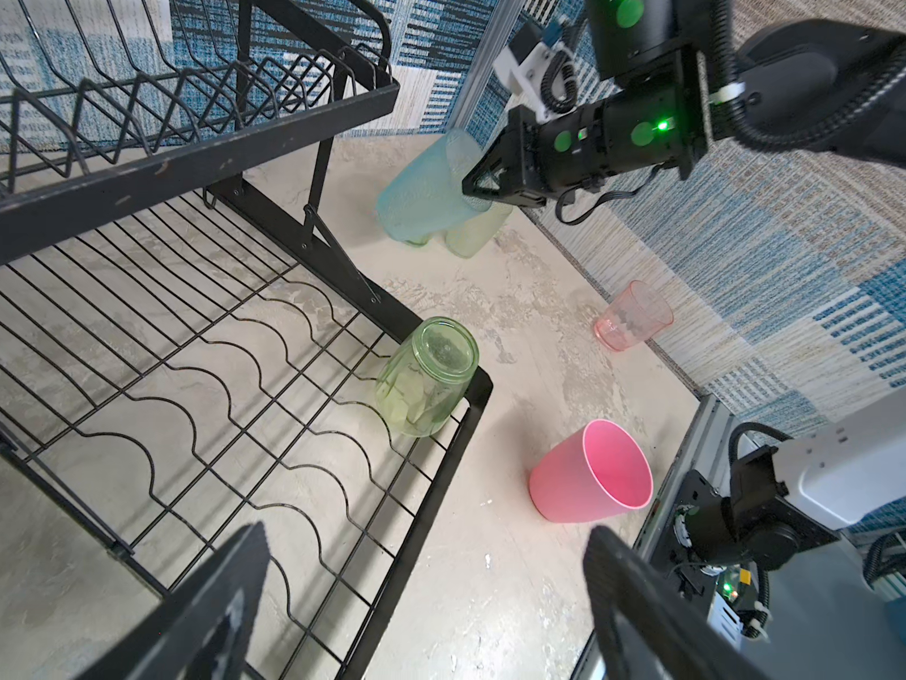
Which answer, left or right, is the true side of the gripper where the solid pink cup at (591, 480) sits in the camera view?
right
Suppose a robot must pull the rack at (157, 336), not push it, so it lines up with the image centre. Which side of the rack at (157, 336) should the gripper hold, left or right?
right
